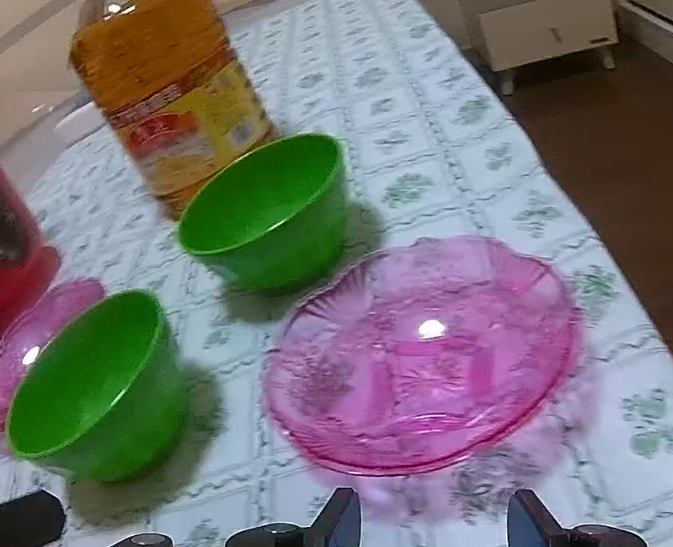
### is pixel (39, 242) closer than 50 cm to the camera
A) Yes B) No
B

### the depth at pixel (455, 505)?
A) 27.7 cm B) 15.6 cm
A

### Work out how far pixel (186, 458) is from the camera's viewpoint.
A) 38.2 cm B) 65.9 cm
A

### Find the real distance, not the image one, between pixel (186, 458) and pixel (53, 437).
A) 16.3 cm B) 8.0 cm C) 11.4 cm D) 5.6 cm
C

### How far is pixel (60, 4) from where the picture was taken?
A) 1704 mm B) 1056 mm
A

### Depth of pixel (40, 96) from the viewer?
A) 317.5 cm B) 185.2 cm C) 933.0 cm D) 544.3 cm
B

